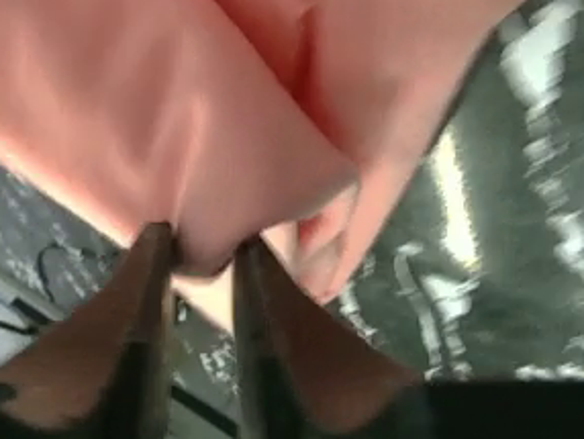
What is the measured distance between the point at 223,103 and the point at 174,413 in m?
0.545

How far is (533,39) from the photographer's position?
0.166 meters

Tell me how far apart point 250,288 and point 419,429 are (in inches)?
3.07

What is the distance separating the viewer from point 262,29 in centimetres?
16.3

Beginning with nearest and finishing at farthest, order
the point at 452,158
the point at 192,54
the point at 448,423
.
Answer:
1. the point at 448,423
2. the point at 192,54
3. the point at 452,158

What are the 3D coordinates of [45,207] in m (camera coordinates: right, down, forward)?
(-0.152, -0.007, 0.483)

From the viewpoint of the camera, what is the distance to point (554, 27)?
161mm

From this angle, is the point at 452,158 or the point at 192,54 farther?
the point at 452,158

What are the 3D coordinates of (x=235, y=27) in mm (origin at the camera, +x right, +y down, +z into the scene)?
(-12, -39, 161)

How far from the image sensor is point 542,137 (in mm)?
185

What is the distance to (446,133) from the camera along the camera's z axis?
204mm

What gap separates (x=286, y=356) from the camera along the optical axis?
8.7 centimetres

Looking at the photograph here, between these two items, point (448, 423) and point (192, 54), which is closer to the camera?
point (448, 423)

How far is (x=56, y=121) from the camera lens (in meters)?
0.156

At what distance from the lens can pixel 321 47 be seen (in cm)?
16.1

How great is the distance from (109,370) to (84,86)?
0.287 feet

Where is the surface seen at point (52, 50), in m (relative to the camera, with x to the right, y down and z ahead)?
(-0.049, -0.034, 0.157)

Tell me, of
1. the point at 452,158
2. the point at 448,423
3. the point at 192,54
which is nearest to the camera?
the point at 448,423

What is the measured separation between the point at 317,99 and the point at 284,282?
6.4 cm

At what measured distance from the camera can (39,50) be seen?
6.20 inches

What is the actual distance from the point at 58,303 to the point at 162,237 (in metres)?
0.572

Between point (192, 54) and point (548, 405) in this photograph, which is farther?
point (192, 54)

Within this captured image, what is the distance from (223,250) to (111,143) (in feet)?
0.109
